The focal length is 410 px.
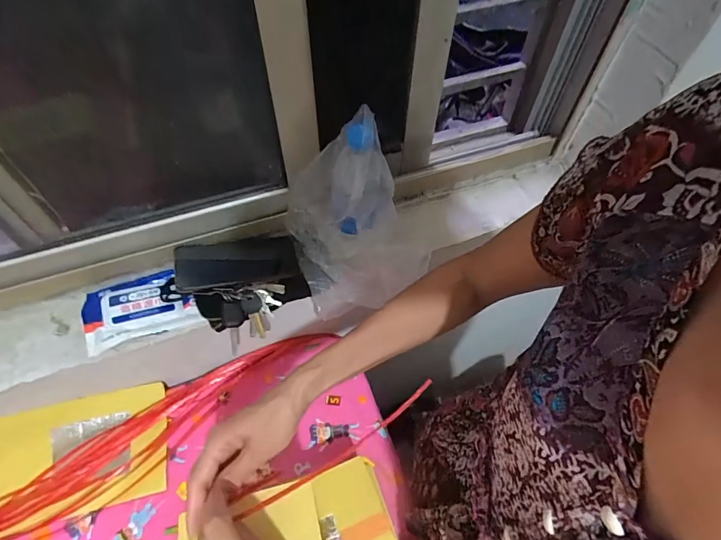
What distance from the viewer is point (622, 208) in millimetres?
229

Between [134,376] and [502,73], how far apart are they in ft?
2.616

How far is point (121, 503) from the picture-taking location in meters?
0.576

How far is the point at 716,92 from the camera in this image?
0.212 metres

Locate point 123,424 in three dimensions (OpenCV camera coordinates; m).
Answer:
(-0.360, 0.236, 0.629)

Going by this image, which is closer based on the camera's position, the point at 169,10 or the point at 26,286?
the point at 169,10

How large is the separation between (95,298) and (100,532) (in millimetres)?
317

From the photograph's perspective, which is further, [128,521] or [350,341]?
[128,521]

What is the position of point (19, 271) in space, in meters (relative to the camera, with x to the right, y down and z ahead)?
(-0.447, 0.001, 0.542)

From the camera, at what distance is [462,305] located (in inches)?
17.50

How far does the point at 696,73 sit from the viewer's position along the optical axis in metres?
0.522

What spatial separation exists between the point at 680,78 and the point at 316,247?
51.9 centimetres

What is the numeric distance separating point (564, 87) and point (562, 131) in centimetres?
6.9

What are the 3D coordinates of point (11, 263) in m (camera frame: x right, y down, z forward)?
(-0.447, -0.008, 0.530)

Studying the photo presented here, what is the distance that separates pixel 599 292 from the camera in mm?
238

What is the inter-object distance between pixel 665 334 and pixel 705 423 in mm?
45

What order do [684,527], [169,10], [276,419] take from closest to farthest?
[684,527] → [276,419] → [169,10]

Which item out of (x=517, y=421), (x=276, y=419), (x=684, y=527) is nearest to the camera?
(x=684, y=527)

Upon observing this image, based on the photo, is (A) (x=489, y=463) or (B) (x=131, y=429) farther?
(B) (x=131, y=429)

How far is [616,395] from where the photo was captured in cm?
21.5

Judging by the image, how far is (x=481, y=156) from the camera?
708 mm

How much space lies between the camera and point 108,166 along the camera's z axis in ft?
3.387

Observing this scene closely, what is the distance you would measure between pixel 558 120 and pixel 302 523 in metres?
0.702
